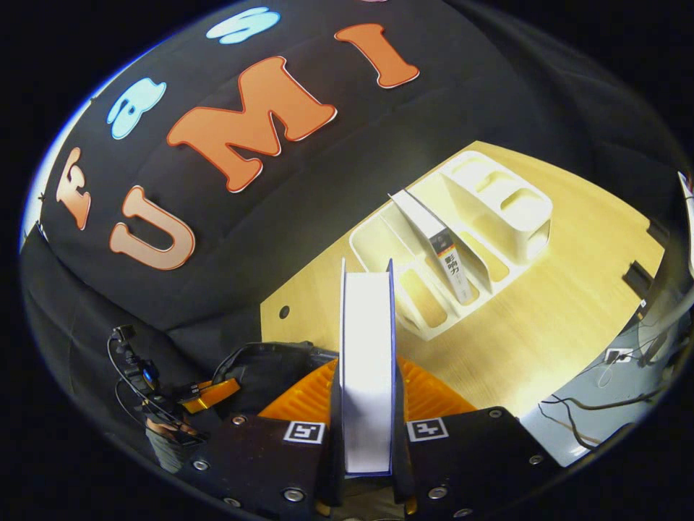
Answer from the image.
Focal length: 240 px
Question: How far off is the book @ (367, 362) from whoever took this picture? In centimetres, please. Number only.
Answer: 12.5

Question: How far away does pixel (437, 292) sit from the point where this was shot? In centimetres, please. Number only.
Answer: 49.5

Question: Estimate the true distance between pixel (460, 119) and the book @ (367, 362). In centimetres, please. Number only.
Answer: 86.2

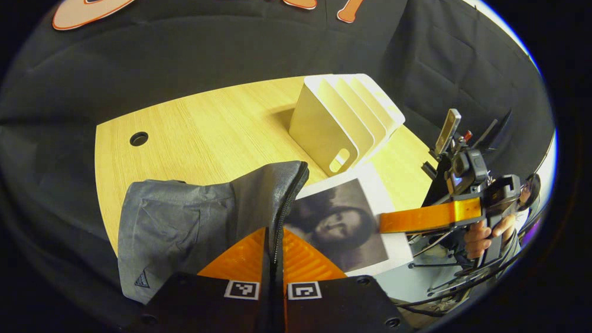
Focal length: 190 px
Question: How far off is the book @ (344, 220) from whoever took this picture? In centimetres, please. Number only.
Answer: 17.9

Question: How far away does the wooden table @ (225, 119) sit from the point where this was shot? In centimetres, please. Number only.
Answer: 54.8

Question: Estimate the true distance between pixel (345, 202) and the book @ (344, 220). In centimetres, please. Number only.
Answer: 2.2

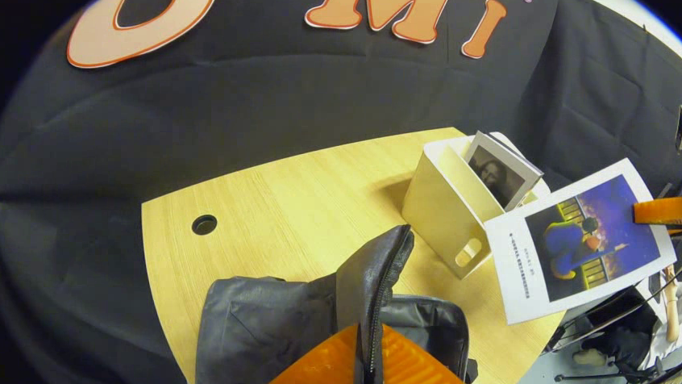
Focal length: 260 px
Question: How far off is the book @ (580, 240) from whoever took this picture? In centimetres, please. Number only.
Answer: 22.4

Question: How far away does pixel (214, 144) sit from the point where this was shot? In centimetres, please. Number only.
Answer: 53.8

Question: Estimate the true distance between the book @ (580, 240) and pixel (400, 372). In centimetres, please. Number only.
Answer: 32.5

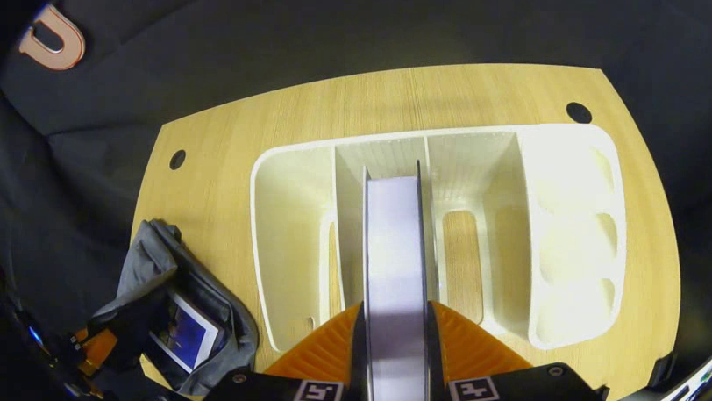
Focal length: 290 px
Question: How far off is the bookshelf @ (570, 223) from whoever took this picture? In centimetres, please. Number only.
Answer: 19.1

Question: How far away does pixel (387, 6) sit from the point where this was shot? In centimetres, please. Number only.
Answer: 30.6

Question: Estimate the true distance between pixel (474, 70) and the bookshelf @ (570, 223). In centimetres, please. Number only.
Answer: 38.8

